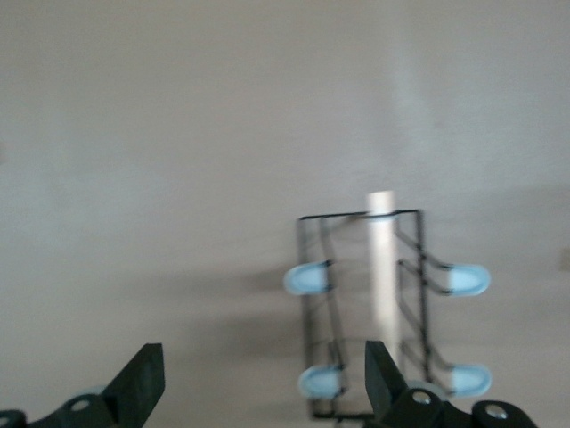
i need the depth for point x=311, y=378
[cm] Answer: 38.6cm or so.
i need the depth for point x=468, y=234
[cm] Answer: 36.5cm or so.
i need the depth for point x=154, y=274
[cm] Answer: 41.3cm or so.
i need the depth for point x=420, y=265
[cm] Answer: 37.2cm or so.
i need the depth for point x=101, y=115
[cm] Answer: 41.9cm or so.
